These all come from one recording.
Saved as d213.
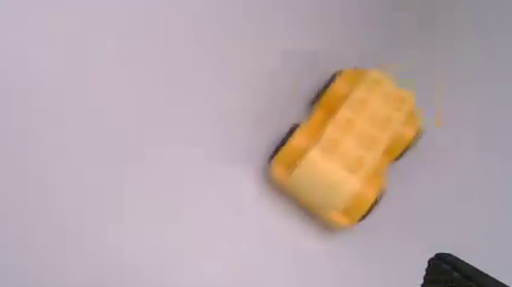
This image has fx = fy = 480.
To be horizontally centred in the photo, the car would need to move left.
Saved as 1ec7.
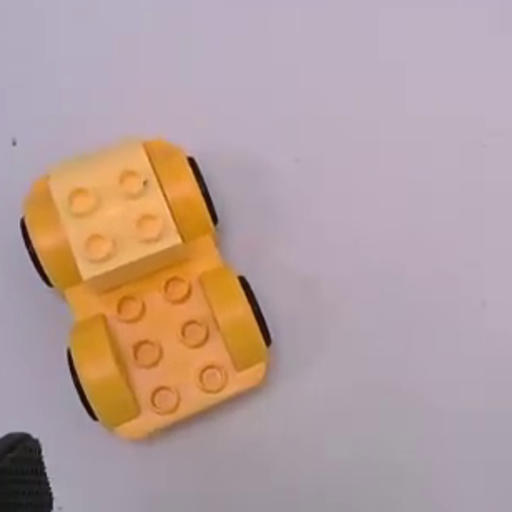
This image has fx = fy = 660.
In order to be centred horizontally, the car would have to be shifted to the right.
